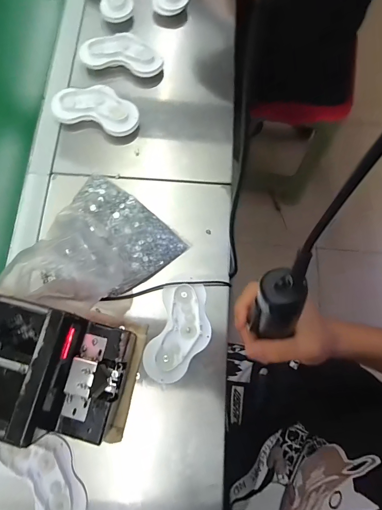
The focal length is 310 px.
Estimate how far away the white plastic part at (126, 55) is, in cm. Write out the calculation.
Edges: (79, 48), (163, 62)
True span ≈ 15.3 cm
Span in the image = sqrt((163 - 79)^2 + (62 - 48)^2) = 85 px
Depth = focal length * true span / span in the image = 310 * 15.3 / 85 = 55.8 cm
